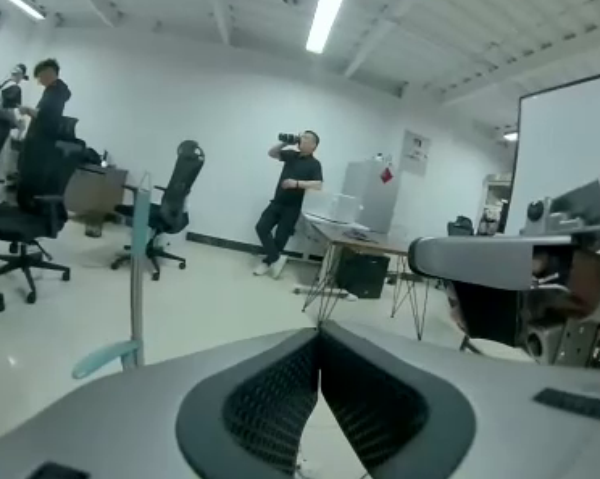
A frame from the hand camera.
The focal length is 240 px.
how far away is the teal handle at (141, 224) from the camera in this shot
31.5 centimeters
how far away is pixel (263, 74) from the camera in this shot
276.6 centimeters
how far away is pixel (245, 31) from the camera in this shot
247.4 centimeters
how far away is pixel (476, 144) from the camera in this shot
331.7 centimeters
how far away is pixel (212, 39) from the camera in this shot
254.8 centimeters
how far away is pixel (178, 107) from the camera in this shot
271.1 centimeters
